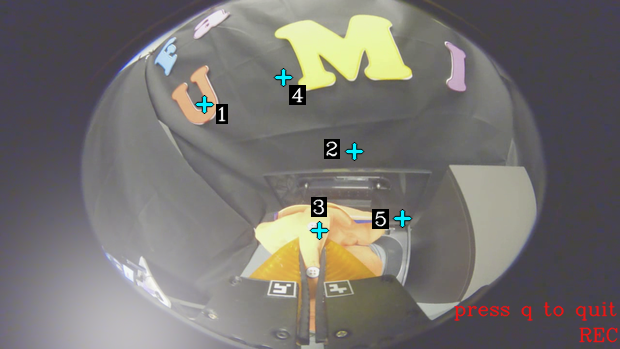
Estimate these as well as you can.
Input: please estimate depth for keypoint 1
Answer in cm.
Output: 49.0 cm.
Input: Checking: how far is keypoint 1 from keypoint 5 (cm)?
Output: 87.5 cm.
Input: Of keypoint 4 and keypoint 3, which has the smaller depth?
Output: Keypoint 3.
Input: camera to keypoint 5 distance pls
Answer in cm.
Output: 32.0 cm.
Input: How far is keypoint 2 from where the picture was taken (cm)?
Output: 61.4 cm.
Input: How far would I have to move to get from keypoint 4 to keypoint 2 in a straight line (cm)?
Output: 42.5 cm.
